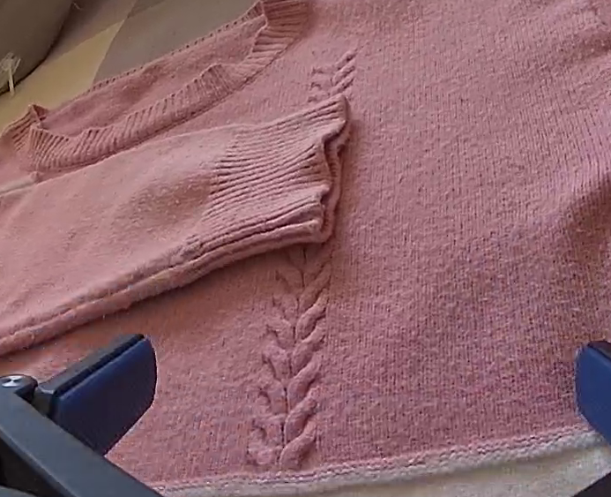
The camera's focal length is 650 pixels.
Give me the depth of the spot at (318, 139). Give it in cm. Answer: Depth: 23.4 centimeters.
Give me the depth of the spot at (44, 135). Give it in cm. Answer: Depth: 37.9 centimeters.
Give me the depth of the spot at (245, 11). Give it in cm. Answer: Depth: 39.4 centimeters.
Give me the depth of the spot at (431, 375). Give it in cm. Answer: Depth: 16.8 centimeters.
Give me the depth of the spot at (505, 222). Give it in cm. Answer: Depth: 18.5 centimeters.
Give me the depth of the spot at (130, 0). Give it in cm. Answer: Depth: 53.1 centimeters.
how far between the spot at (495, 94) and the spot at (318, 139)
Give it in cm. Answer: Best guess: 6.7 centimeters.
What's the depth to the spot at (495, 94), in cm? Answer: It's roughly 22.8 centimeters from the lens.
